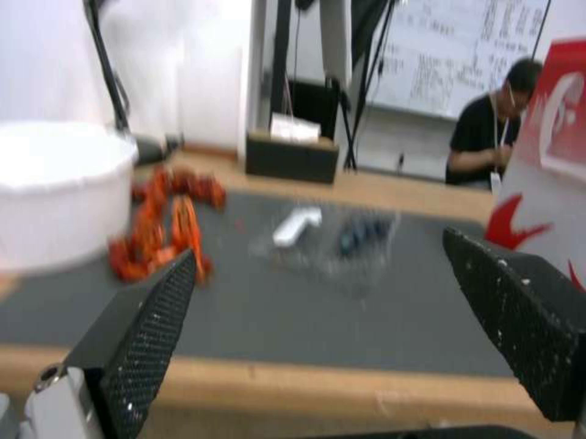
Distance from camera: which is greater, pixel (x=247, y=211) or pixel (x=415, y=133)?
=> Pixel (x=415, y=133).
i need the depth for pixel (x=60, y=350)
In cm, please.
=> Roughly 27.0cm.
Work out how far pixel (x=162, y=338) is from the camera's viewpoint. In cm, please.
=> Roughly 9.4cm.
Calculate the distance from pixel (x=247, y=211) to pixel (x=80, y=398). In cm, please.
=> Roughly 50.6cm.
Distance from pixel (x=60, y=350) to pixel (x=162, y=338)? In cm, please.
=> Roughly 25.5cm.
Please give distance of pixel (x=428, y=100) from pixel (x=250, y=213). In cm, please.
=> Roughly 268.3cm.
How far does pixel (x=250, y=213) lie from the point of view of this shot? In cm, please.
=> Roughly 55.8cm.
